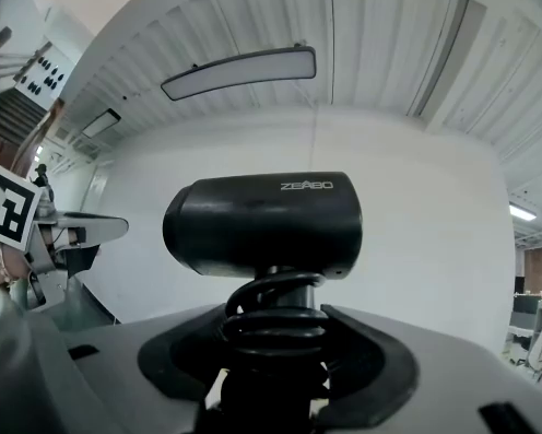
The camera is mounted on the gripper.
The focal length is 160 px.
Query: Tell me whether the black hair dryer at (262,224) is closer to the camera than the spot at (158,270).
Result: Yes
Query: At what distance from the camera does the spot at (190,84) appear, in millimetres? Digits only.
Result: 1280
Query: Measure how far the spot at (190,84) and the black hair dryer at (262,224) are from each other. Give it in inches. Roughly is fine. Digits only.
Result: 75
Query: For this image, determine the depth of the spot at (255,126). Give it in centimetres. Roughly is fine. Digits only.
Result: 176
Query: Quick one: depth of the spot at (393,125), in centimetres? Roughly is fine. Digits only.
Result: 137
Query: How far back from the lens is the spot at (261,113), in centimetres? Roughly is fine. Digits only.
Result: 181
